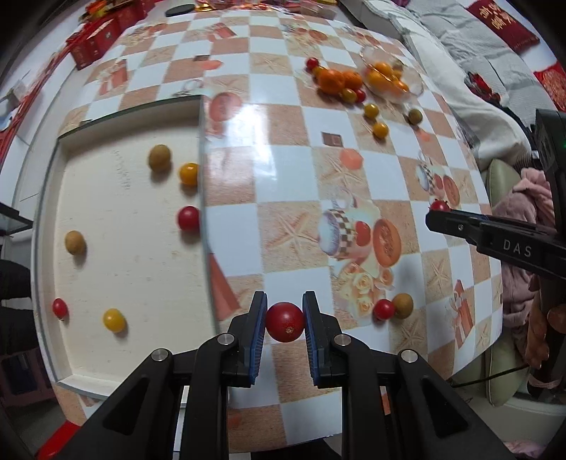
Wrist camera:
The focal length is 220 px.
Quick one: the white tray at [116, 357] or the red cherry tomato at [284, 321], which is farther out from the camera?
(A) the red cherry tomato
(B) the white tray
Answer: B
Relative to the camera, is pixel [440, 258] nearer than pixel [178, 168]?
(A) Yes
(B) No
Answer: B
Distance of the tan fruit at [402, 305] from camera < 3.2in?
(A) No
(B) Yes
Answer: A
camera to pixel [410, 279] distance pls
(A) 12.4in
(B) 17.9in
(C) 6.0in
(D) 8.6in
Answer: D
Hey, which is nearer the camera, pixel [326, 58] or pixel [269, 177]?
(A) pixel [269, 177]
(B) pixel [326, 58]
Answer: A
Estimate, in the real 3D scene, the distance from the tan fruit at [402, 305] to the red cherry tomato at [284, 321].
(A) 5.7in
(B) 9.8in
Answer: A
